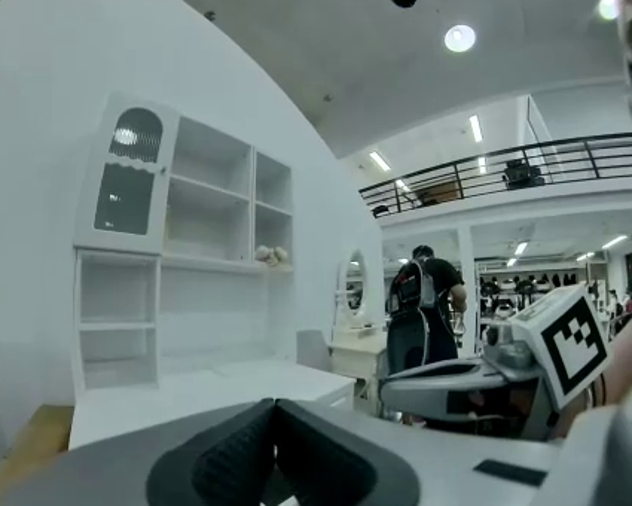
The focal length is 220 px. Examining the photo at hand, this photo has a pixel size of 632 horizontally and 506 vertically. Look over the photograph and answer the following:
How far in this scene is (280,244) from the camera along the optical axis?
1197mm

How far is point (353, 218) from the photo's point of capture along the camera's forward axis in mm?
2223

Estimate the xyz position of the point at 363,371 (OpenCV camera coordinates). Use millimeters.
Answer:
(350, 790, 1416)

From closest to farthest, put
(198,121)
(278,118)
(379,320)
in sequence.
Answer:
(198,121), (278,118), (379,320)

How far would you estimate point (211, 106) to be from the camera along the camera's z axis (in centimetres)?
115.7

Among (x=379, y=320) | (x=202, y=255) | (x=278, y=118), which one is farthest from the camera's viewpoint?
(x=379, y=320)

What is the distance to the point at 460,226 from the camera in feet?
11.40

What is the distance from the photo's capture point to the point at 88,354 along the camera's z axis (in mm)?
518

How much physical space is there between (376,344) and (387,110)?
14.800 ft

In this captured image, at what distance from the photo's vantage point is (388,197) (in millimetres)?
4425

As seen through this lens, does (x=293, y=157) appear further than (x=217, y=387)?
Yes

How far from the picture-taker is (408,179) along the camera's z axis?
4.30 meters

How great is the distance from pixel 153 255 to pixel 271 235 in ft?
2.23

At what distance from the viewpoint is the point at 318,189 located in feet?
6.00

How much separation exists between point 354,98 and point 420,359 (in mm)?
5107

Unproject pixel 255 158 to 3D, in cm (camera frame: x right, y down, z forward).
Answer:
(-28.6, -47.7, 106.8)

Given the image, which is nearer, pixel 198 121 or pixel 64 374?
pixel 64 374

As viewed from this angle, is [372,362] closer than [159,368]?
No

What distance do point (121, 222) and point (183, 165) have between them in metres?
0.54

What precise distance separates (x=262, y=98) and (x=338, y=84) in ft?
11.69

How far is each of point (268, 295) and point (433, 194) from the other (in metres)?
3.94

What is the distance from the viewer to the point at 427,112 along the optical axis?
3.95 meters

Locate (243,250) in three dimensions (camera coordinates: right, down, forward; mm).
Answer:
(-327, -15, 985)
